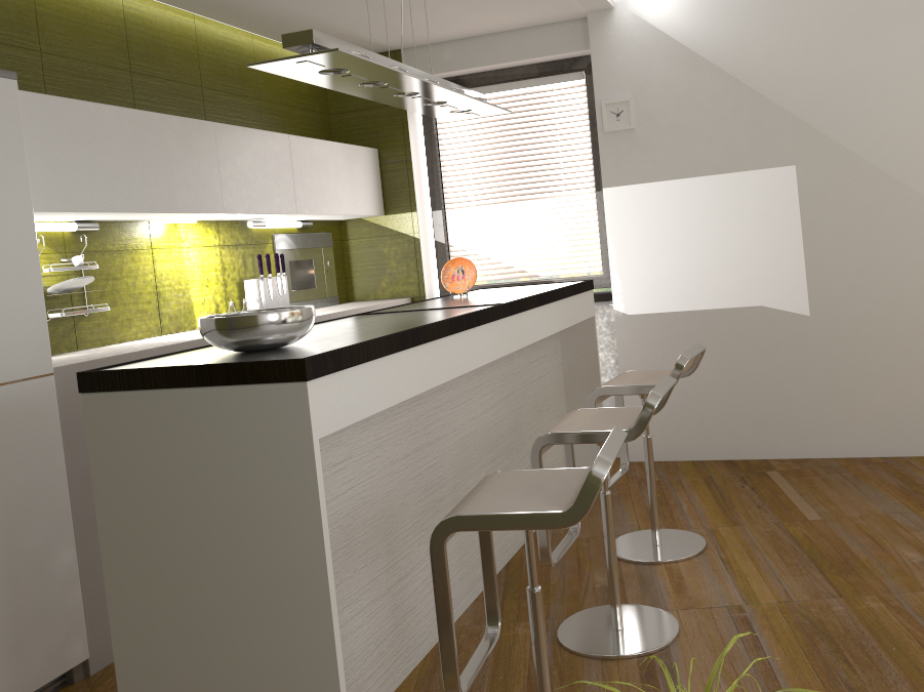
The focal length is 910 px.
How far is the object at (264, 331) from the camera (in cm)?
251.7
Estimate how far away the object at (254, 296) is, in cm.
496.8
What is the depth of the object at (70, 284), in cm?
368.5
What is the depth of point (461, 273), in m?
4.381
